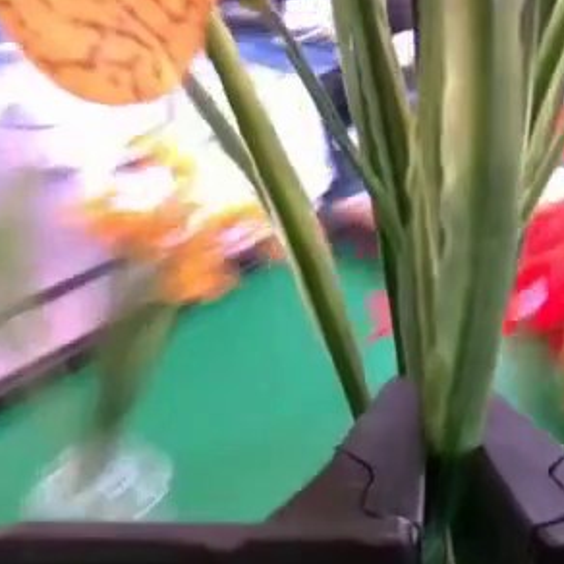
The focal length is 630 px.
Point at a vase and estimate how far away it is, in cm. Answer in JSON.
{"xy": [116, 491], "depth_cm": 47.1}
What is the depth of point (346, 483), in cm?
6.8
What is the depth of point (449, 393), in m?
0.090
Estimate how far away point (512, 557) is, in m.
0.061
